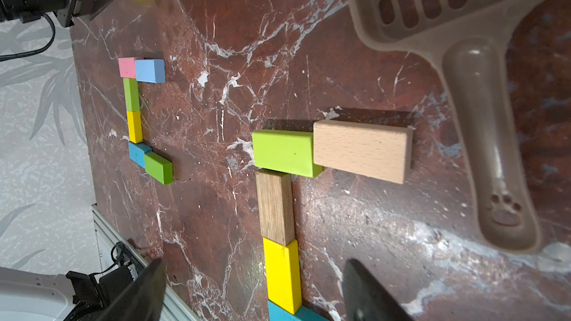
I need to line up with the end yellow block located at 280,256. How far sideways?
The side-to-side move that centers the gripper on the end yellow block located at 280,256 is 2.3 centimeters to the right.
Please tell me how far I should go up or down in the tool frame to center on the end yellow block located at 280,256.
The gripper's vertical error to the end yellow block located at 280,256, expressed in its own frame, is 11.4 centimeters down.
